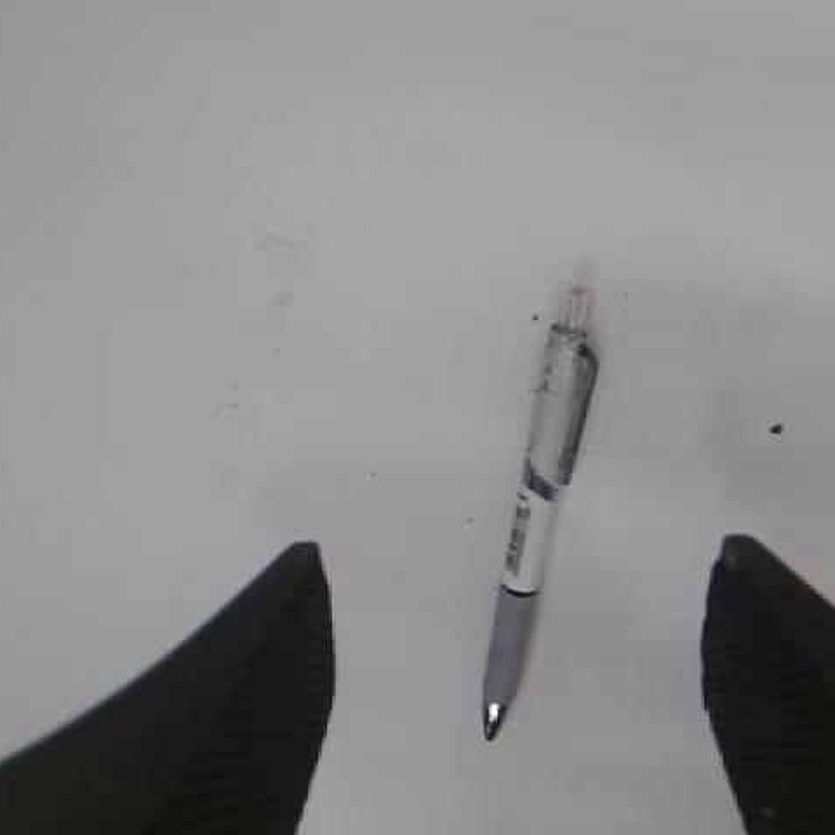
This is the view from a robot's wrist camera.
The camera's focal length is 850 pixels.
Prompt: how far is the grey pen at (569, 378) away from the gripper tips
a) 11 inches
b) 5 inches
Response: b

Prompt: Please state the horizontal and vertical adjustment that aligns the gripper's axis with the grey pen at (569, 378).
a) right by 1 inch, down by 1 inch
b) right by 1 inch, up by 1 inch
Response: a

